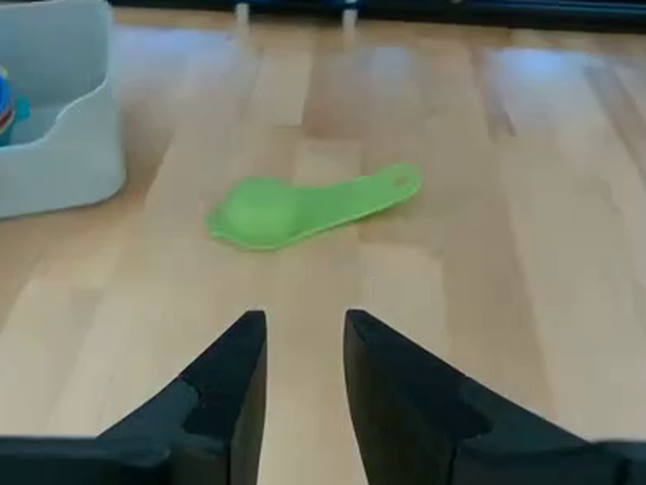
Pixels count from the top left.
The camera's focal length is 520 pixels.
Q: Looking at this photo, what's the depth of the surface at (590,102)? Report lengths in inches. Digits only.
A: 17.7
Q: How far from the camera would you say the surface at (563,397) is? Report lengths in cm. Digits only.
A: 26.4
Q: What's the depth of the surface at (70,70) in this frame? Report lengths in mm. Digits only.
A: 382
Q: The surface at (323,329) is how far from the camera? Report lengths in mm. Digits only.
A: 279
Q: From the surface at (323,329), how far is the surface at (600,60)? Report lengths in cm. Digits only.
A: 39.2
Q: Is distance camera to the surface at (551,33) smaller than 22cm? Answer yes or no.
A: No
